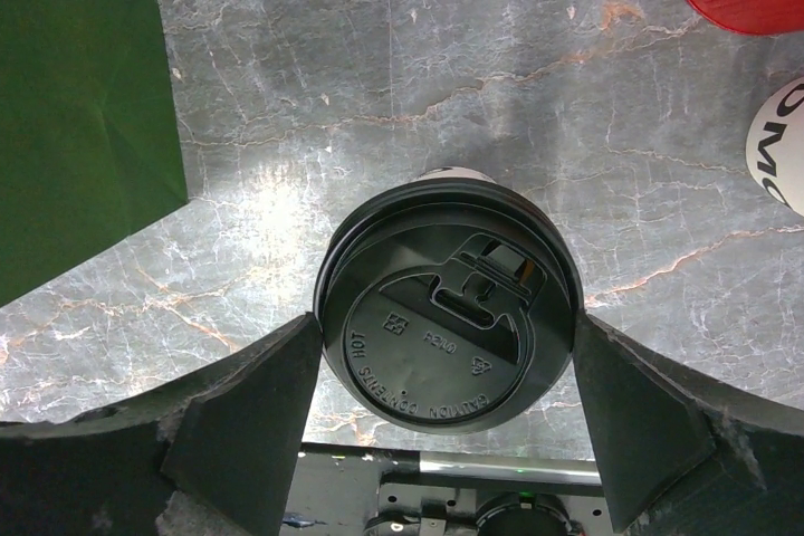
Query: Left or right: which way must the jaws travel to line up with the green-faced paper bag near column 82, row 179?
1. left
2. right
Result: 1.
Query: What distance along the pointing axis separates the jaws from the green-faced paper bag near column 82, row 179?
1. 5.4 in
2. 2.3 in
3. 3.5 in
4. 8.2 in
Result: 2.
